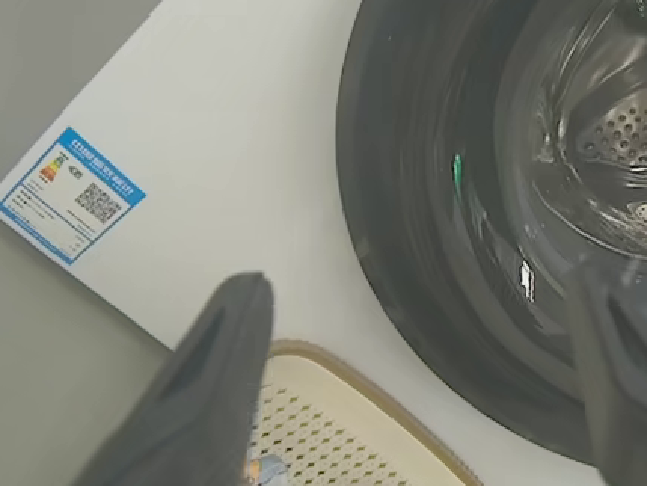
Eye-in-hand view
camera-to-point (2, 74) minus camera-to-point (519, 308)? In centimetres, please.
21.5 cm

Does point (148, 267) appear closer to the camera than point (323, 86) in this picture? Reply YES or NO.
NO

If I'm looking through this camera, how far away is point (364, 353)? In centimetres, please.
59.3 cm

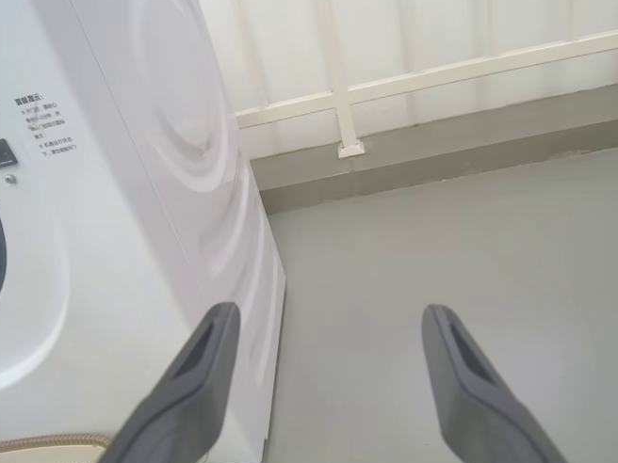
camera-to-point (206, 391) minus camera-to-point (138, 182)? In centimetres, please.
-34.1 cm

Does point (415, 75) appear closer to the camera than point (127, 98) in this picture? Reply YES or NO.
NO

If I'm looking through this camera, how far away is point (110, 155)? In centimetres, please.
38.6 cm

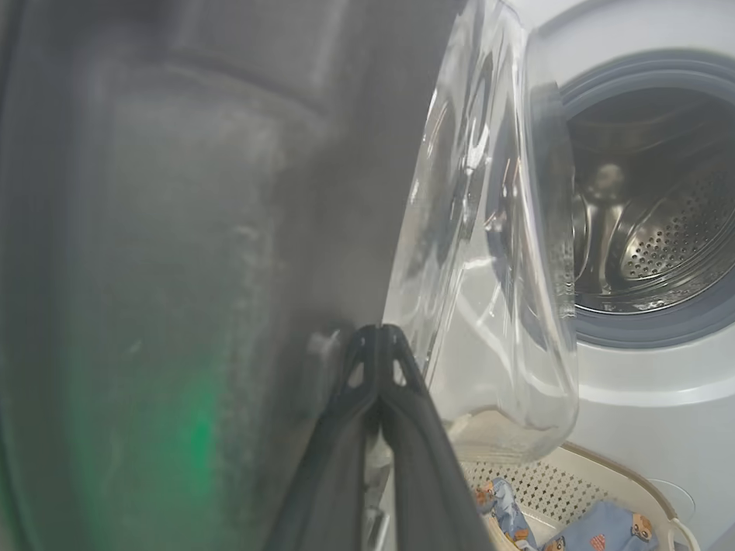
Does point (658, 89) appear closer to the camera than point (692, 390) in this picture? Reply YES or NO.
YES

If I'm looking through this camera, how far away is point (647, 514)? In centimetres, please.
46.9 cm

